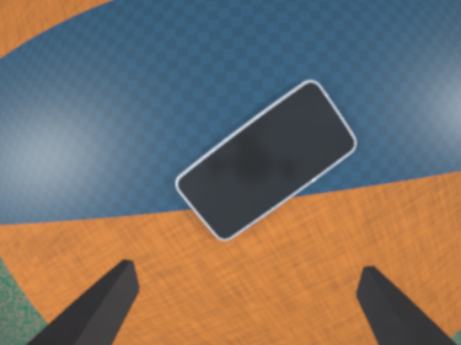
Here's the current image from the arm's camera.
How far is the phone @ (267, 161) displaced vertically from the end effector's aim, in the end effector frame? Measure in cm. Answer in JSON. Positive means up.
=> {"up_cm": 2.3}
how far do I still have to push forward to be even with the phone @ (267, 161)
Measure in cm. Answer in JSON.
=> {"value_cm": 11.6}
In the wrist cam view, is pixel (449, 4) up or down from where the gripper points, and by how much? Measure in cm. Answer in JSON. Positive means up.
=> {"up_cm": 19.3}
